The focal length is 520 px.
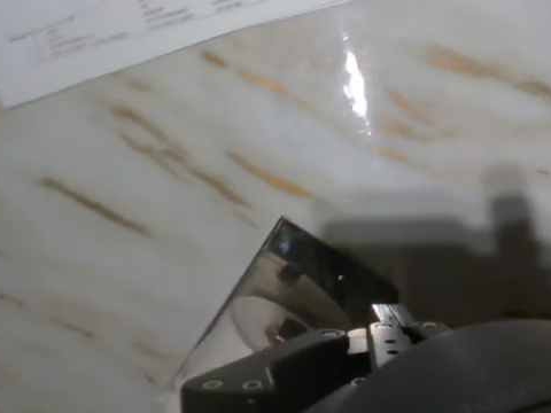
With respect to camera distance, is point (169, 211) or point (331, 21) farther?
point (169, 211)

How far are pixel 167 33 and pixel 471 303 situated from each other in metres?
0.288

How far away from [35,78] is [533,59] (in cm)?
34.9

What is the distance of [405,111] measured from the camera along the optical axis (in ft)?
1.171

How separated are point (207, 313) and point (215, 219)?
7.1 cm

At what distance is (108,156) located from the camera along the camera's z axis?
1.264 ft

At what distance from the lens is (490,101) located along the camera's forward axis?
0.350 m

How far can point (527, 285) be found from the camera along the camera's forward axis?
0.359 meters

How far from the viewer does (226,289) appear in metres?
0.386

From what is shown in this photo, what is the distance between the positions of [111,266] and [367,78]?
9.12 inches

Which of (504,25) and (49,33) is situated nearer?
(504,25)

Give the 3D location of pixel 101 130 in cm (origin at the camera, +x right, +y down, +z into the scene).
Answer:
(-12.5, -5.5, 38.4)

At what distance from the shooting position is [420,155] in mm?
359

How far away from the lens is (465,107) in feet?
1.155

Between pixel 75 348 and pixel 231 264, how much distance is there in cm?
13.8

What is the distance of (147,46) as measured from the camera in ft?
1.225

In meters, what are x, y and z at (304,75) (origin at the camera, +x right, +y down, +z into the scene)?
(0.021, -0.092, 0.363)

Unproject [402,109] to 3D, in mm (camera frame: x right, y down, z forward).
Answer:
(88, -67, 357)

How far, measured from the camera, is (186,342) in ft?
1.294

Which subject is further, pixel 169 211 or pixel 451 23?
pixel 169 211

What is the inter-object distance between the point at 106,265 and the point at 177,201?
0.240 feet
